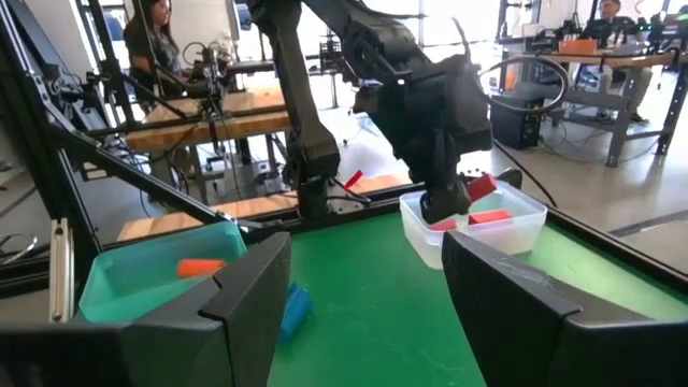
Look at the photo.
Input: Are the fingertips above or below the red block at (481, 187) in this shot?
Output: below
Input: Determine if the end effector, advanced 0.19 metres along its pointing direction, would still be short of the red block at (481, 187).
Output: yes
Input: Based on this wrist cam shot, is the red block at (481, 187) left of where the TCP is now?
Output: no
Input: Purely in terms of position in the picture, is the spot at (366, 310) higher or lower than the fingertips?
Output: lower
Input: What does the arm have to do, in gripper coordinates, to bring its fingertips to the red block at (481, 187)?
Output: 0.174 metres right; 0.105 metres down; 0.344 metres forward
